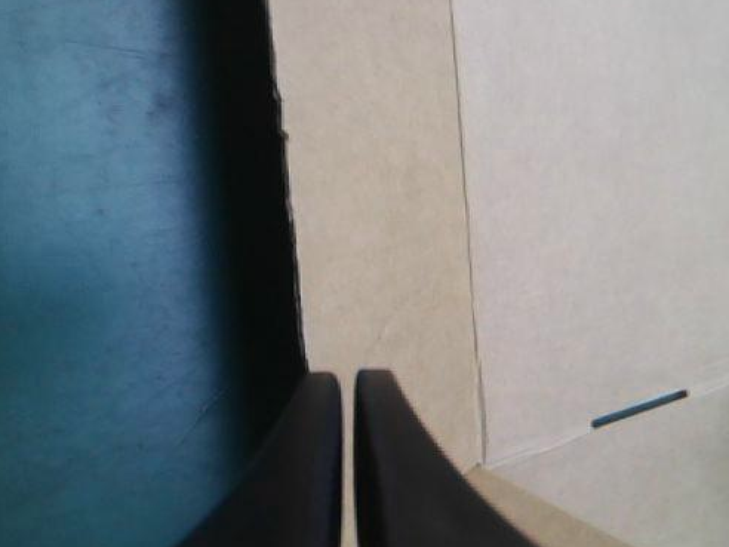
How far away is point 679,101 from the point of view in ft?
1.060

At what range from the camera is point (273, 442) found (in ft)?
0.307

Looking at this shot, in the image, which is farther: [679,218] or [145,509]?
[679,218]

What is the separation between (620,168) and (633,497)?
0.144 m

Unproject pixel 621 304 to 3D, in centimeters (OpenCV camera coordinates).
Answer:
(10.9, 1.3, 31.8)

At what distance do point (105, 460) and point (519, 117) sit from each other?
18.9cm

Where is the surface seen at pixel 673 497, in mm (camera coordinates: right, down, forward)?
(140, 101, 346)

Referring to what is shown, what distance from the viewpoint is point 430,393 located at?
26.7cm

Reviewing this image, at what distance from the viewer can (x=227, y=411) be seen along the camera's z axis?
9.25 inches

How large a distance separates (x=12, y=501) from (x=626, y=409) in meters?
0.242

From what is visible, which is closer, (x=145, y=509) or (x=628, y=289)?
(x=145, y=509)

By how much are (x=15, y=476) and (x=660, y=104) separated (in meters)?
0.282

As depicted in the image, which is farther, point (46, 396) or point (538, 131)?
point (538, 131)

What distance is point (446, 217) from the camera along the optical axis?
0.882ft

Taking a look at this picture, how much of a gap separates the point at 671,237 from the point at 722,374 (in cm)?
7.5

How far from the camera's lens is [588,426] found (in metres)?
0.316

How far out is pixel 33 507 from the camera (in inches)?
8.21

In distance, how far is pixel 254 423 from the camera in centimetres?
24.0

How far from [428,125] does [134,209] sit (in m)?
0.108

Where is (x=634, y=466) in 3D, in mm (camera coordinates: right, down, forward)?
(118, 84, 332)

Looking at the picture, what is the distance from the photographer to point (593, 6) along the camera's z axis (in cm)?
29.4
